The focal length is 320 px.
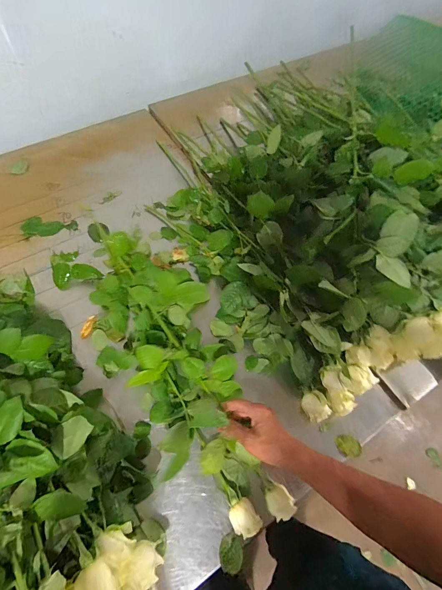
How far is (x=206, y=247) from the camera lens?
689 mm

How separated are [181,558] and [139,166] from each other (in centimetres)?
78.6

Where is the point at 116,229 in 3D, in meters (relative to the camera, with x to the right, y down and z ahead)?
(-0.232, -0.146, 0.715)

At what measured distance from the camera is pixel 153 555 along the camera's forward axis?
418mm

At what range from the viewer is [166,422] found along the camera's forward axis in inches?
20.77

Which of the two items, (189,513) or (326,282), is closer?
(189,513)

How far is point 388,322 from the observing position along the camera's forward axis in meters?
0.562

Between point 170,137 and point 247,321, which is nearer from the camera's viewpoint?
point 247,321

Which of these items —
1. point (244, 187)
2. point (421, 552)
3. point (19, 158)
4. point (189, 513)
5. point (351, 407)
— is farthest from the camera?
point (19, 158)

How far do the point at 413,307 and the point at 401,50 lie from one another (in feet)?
3.529

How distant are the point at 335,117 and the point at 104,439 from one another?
2.609 ft

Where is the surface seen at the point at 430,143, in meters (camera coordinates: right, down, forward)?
(0.417, -0.301, 0.643)

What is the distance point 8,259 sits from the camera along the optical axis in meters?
0.661

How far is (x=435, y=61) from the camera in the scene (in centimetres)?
99.7

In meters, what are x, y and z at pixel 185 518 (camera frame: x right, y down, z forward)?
(-0.053, 0.330, 0.478)

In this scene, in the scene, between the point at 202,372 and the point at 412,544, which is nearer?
the point at 412,544

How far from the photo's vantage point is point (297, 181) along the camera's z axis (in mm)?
659

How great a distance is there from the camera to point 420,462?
3.888ft

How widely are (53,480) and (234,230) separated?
0.509 m

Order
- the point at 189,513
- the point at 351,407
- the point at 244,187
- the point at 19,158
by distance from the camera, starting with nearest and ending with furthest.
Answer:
the point at 189,513
the point at 351,407
the point at 244,187
the point at 19,158

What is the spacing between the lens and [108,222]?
71.7 cm

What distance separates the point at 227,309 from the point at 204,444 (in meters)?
0.242
